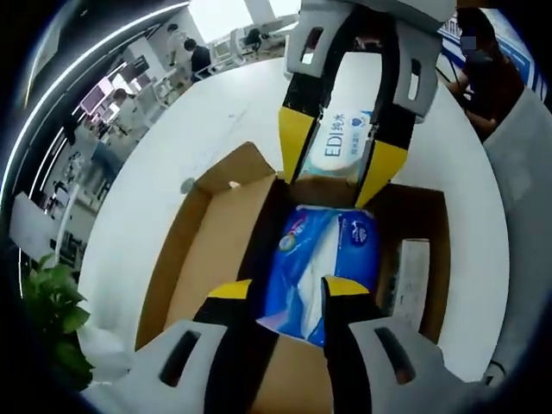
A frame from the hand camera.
Along the viewing direction, how far away is pixel 397,153?
A: 177 mm B: 38 mm C: 83 mm
C: 83 mm
Work out how far the shoe box seen at 202,250 is from the camera's viewpoint.
A: 431 mm B: 205 mm
B: 205 mm
Of the white table seen at 172,146 and the blue-and-white tissue pack seen at 315,260, which sits deeper in the scene?
A: the white table B: the blue-and-white tissue pack
A: the white table
Checking: how far is the paler blue-and-white wipes pack seen at 341,143 from my camera right now?
A: 193 mm B: 136 mm
A: 193 mm
What's the depth of pixel 180,165 in this frame?
A: 379 mm B: 179 mm
A: 379 mm
How far into the scene is pixel 342,251, counting from the camera?
A: 141 mm B: 289 mm C: 592 mm
A: 141 mm
Range to pixel 334,188?
A: 290 mm B: 562 mm C: 150 mm
C: 150 mm
At what distance from the camera does pixel 283,79 appear?
A: 227 mm B: 326 mm C: 468 mm
C: 468 mm
